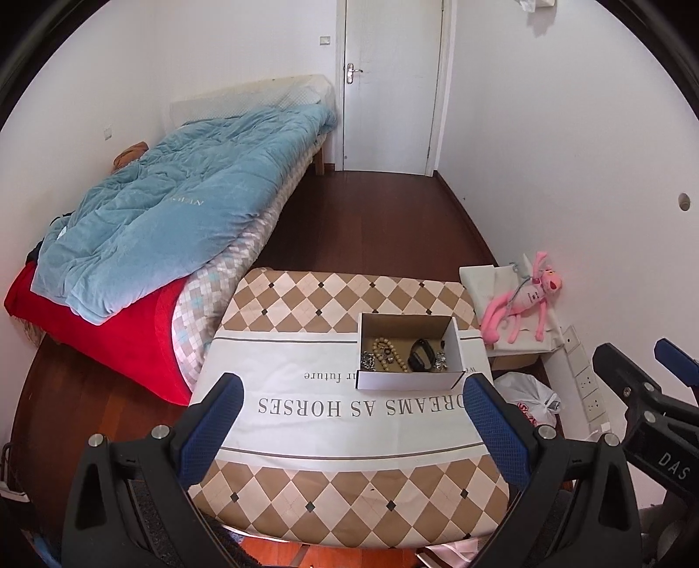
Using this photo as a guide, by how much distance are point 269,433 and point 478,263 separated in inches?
56.67

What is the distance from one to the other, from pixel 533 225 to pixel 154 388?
5.053 feet

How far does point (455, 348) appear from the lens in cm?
44.7

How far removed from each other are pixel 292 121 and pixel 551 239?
60.50 inches

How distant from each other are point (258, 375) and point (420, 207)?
1.772 m

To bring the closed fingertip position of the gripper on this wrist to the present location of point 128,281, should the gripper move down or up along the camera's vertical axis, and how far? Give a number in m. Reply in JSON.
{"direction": "up", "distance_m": 0.068}

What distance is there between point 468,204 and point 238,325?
1.703m

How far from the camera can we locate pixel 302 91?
5.420ft

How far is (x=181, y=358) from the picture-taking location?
1.663ft

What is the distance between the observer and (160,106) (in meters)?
1.554

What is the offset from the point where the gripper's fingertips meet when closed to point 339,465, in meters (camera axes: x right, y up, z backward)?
(-0.019, -0.226, -0.227)

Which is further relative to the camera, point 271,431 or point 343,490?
point 271,431

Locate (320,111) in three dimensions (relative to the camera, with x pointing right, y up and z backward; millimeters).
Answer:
(-214, 1264, -1507)

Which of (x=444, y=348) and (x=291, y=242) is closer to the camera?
(x=444, y=348)

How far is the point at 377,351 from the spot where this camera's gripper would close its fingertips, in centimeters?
37.8

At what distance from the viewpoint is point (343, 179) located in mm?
2195

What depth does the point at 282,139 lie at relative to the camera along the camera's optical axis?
103.3cm

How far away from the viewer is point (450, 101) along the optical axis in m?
1.715

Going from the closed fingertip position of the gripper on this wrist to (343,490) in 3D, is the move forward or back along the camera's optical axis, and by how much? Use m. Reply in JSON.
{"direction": "forward", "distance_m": 0.198}

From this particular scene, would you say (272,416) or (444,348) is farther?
(444,348)

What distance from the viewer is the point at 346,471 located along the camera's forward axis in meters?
0.350

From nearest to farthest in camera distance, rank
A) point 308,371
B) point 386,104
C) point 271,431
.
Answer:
point 271,431 → point 308,371 → point 386,104

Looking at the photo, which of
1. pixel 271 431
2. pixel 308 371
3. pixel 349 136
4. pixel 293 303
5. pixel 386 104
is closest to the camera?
pixel 271 431

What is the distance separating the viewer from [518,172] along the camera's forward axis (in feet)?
3.302

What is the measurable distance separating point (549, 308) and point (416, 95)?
2.014 meters

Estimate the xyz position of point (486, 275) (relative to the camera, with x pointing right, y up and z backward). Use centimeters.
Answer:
(56.2, 9.1, -101.9)

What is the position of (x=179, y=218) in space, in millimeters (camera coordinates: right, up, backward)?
(-425, 193, -544)
